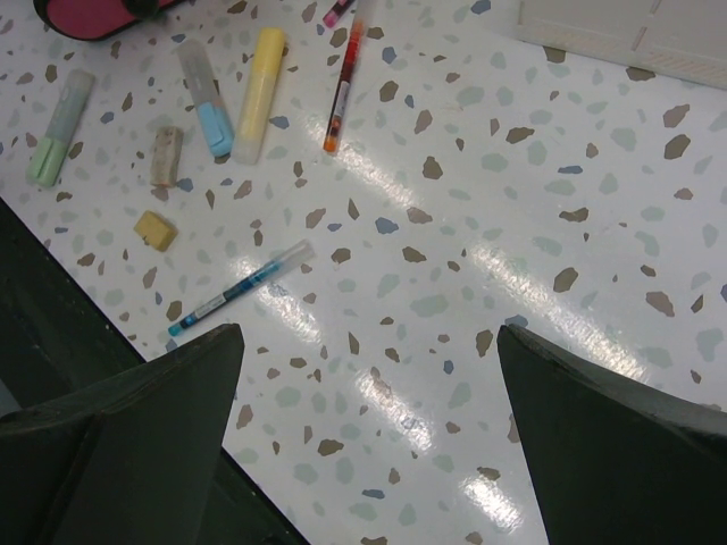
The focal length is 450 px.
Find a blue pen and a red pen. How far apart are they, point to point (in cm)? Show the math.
Blue pen: pixel (299, 254), depth ~ 35.9 cm
Red pen: pixel (359, 27), depth ~ 37.4 cm
Offset across the image ~ 19.9 cm
Depth offset = 37.4 - 35.9 = 1.5 cm
Straight-line distance = sqrt(offset across the image**2 + depth offset**2) = sqrt(19.9**2 + 1.5**2) = 20.0 cm
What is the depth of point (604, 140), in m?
0.32
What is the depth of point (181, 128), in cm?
40.9
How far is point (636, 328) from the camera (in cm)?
29.8
